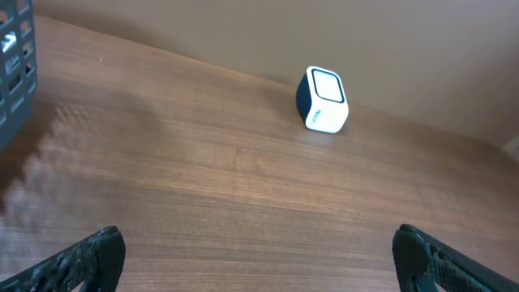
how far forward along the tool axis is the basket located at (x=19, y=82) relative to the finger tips 0.207 meters.
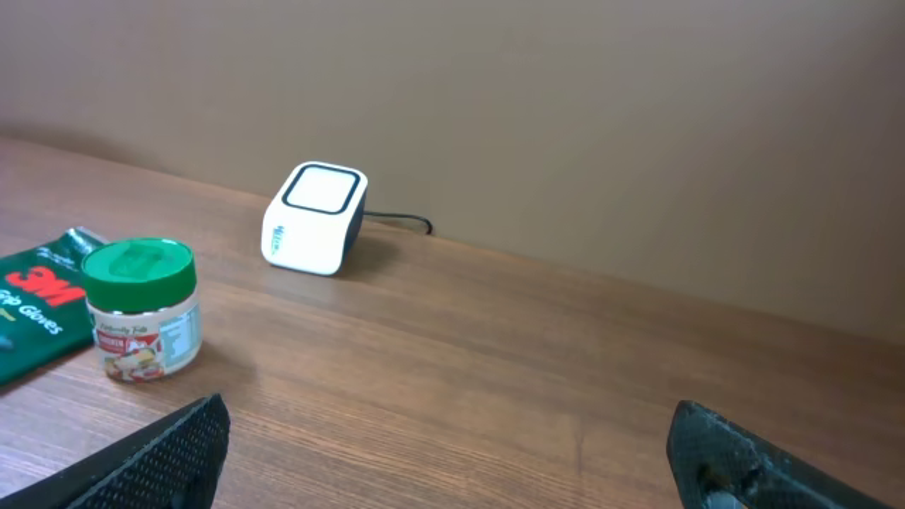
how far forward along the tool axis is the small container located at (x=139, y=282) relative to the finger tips 0.185 meters.
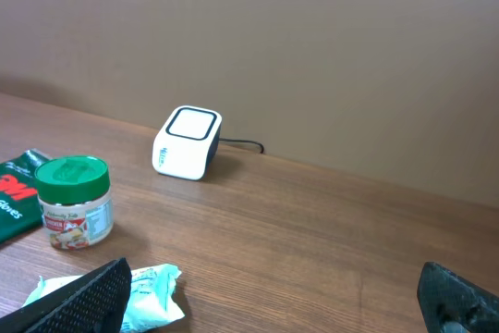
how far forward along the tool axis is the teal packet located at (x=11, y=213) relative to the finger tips 0.207 meters.
